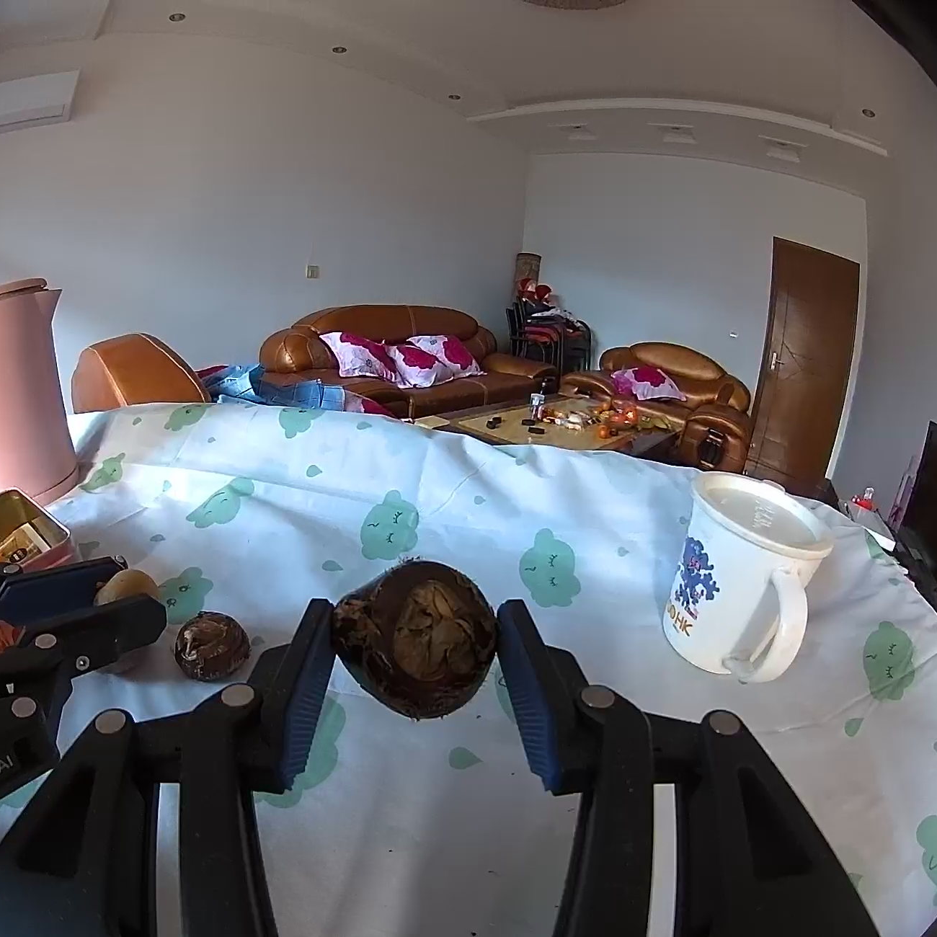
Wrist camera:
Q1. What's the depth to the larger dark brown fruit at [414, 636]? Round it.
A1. Roughly 0.11 m.

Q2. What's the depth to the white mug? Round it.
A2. Roughly 0.17 m.

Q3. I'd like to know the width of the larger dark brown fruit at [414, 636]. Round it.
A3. I'd put it at 0.04 m.

